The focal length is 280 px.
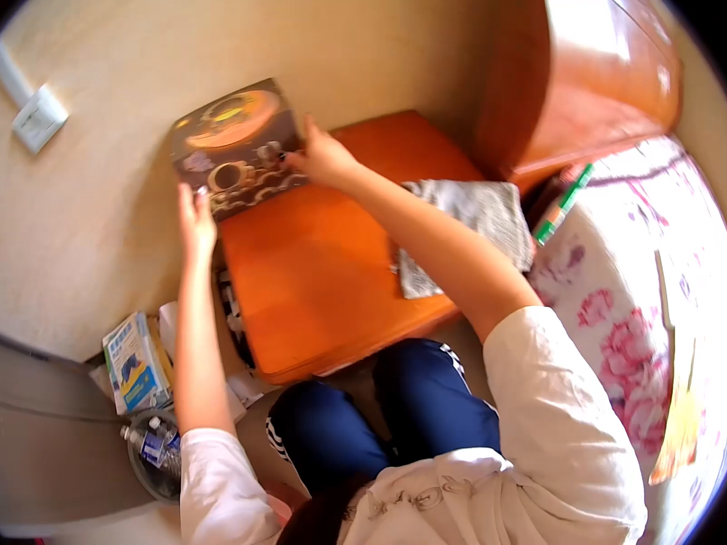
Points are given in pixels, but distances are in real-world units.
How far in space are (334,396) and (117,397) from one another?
70.2 centimetres

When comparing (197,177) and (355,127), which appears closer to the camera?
(197,177)

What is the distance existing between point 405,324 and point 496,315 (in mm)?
133

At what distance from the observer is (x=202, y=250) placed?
0.322 meters

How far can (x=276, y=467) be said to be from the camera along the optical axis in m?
0.653

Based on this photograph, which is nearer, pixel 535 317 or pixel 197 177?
pixel 535 317

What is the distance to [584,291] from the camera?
390mm

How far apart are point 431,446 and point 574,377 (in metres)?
0.290

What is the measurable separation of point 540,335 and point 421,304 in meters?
0.175

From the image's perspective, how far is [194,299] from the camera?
0.995 feet

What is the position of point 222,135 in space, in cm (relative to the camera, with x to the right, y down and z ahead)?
(-17.3, -17.4, 28.7)

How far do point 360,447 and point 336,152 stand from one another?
443 millimetres

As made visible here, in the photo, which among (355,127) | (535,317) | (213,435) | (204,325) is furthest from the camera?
(355,127)

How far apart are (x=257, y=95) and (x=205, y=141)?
0.110 meters

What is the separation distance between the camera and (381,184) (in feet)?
0.931

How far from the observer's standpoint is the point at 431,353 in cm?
44.0

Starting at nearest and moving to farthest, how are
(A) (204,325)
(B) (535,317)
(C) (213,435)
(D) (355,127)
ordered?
1. (B) (535,317)
2. (C) (213,435)
3. (A) (204,325)
4. (D) (355,127)

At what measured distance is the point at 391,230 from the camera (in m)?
0.285

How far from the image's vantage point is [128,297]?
0.628 meters

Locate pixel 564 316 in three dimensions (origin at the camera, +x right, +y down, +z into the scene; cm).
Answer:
(39.1, 7.9, 43.0)

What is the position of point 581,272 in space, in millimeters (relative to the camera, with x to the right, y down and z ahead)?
(399, -5, 393)

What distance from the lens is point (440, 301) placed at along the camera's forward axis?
1.156 feet

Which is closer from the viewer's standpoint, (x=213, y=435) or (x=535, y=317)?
(x=535, y=317)
